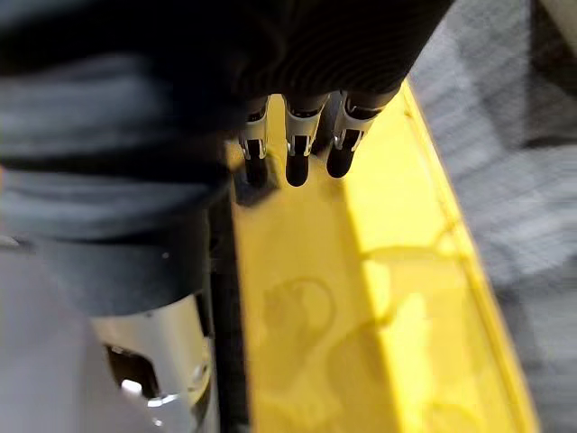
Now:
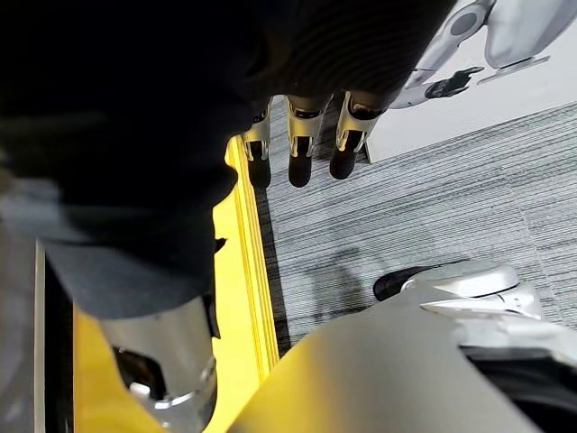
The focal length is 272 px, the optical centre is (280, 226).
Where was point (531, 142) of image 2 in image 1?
out of view
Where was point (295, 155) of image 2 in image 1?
on the gripper
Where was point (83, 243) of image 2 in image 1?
on the gripper
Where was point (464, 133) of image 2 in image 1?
out of view
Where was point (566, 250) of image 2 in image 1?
out of view
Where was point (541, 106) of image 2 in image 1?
out of view
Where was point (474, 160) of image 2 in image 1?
out of view
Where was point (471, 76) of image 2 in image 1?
out of view
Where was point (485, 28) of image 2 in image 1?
out of view
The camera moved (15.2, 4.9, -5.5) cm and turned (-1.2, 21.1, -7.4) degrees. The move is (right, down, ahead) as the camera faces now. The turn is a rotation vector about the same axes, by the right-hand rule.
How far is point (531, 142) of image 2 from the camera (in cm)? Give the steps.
Same point in image 1: out of view, so can't triangulate
Estimated depth: about 50.2 cm
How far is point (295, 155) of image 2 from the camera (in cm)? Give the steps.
Same point in image 1: it moves with the camera, so can't triangulate
Estimated depth: about 16.2 cm
